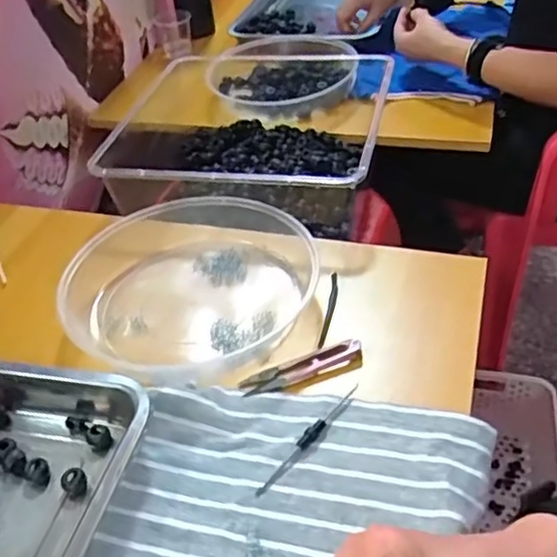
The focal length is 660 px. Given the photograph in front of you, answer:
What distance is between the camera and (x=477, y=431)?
1.550 feet

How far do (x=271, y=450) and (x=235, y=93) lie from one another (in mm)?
653

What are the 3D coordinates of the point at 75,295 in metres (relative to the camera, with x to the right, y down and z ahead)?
(-0.176, 0.014, 0.563)

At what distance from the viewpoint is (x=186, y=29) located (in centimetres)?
113.2

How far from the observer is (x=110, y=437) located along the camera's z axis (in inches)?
19.27

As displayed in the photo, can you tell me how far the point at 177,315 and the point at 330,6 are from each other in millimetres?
946

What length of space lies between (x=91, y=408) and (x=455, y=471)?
271mm

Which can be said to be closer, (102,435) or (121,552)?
(121,552)

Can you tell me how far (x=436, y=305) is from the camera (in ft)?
2.042

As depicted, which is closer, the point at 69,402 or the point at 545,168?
the point at 69,402

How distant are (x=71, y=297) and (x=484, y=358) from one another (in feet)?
2.451

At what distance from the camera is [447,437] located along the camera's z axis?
0.471 meters

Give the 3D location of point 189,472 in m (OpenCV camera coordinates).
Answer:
(-0.064, 0.137, 0.467)

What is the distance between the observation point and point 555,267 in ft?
4.498

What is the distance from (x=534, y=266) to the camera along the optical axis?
1.375 m

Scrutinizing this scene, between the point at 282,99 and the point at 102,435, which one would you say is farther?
the point at 282,99

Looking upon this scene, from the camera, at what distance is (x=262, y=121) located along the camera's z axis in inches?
36.86

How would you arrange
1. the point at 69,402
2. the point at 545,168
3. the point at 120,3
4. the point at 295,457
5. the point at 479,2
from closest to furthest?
the point at 295,457
the point at 69,402
the point at 545,168
the point at 120,3
the point at 479,2

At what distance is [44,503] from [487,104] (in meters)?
0.758

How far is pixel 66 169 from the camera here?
3.170ft

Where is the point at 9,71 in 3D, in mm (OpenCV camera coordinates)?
(-345, -265, 826)

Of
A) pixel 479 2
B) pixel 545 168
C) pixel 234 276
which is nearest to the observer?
pixel 234 276

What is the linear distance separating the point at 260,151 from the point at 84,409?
0.448 meters
